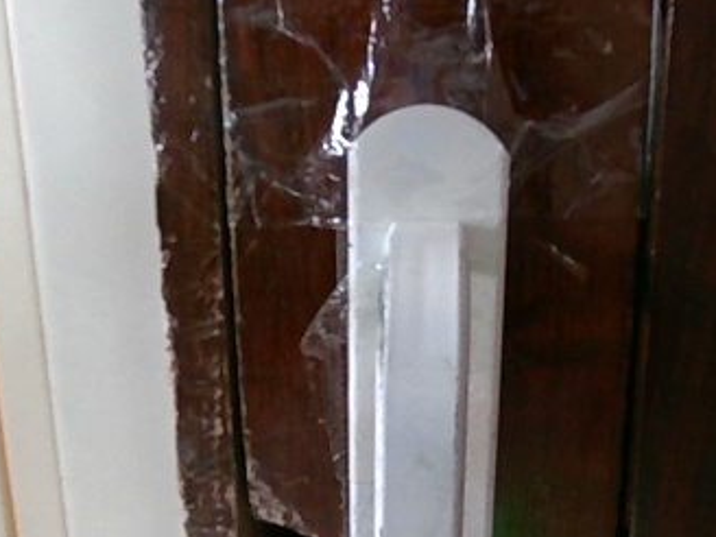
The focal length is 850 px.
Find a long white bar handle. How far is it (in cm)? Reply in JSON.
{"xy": [420, 457], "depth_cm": 13.9}
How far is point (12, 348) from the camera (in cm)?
17.8
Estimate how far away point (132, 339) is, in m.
0.18
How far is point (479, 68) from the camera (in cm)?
15.6
